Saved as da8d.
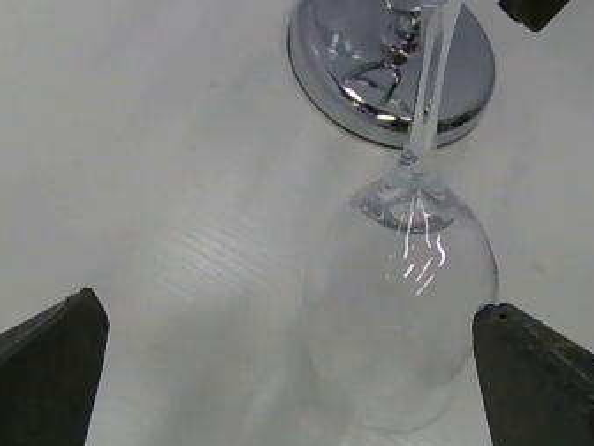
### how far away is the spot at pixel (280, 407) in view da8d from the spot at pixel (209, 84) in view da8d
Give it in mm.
Approximately 205 mm.

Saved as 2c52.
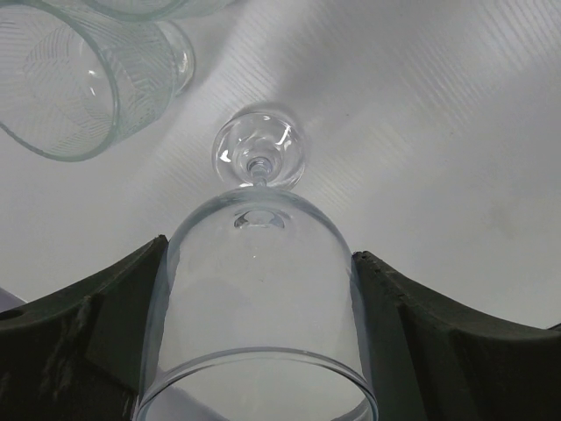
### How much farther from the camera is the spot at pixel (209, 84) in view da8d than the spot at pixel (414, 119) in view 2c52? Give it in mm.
193 mm.

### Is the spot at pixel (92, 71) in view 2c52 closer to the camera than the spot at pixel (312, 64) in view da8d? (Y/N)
Y.

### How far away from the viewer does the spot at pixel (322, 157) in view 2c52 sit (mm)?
Approximately 267 mm.

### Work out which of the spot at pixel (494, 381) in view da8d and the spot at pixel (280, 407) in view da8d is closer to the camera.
The spot at pixel (494, 381) in view da8d.

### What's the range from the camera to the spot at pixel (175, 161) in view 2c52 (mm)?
Approximately 284 mm.

